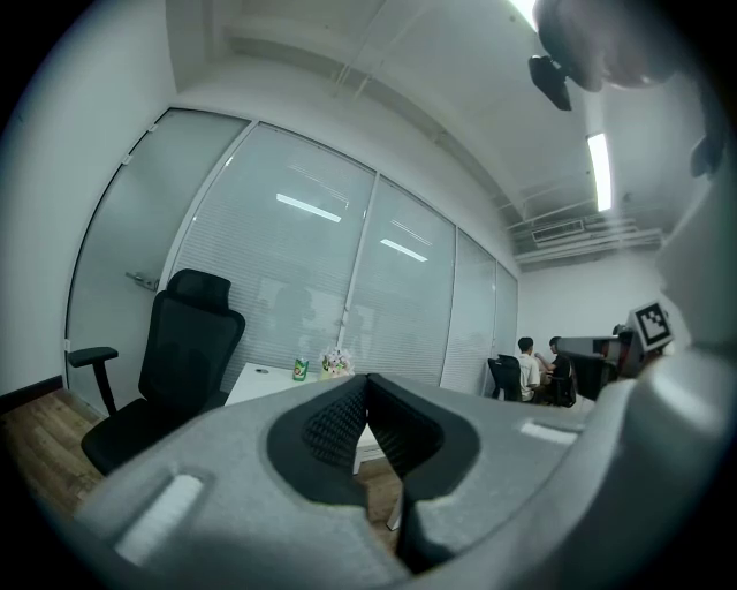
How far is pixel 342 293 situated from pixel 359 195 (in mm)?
785

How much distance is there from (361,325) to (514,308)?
3.170 metres

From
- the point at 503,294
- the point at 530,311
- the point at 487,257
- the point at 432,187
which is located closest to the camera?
the point at 432,187

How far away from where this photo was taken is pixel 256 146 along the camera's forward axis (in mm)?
877

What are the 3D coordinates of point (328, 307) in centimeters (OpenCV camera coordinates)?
(-26.6, 9.2, 108.2)

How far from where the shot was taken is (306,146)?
106.2 cm

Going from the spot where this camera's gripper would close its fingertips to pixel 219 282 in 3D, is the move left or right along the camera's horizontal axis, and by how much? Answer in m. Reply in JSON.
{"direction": "left", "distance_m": 0.748}

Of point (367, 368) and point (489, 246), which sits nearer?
point (367, 368)

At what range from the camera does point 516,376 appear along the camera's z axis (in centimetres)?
158.8

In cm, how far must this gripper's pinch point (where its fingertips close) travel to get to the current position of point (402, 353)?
131.8

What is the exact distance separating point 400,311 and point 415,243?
0.629 metres

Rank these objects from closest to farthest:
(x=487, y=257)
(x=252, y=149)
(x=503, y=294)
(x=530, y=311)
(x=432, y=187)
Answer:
(x=252, y=149), (x=432, y=187), (x=487, y=257), (x=503, y=294), (x=530, y=311)

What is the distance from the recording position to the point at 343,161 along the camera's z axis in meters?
1.210

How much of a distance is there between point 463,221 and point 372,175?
1.336m

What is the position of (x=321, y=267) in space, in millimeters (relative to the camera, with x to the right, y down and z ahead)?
(-312, -158, 1079)

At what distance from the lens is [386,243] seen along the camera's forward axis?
133.8cm

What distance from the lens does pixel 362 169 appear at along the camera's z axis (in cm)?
128.9

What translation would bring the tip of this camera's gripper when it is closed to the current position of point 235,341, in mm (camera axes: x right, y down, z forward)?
(-652, 180, 580)

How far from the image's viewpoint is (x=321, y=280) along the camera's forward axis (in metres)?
1.073

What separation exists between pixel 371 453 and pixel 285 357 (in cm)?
70.3

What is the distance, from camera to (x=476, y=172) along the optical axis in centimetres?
222.6

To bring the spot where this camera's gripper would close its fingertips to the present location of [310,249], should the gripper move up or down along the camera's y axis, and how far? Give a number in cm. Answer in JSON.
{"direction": "up", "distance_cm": 32.7}

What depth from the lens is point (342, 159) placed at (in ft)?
3.958

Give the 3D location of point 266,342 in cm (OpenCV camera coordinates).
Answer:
(-59.3, 28.6, 88.3)

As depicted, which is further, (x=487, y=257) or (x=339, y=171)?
(x=487, y=257)

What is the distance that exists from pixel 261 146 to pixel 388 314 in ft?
5.111
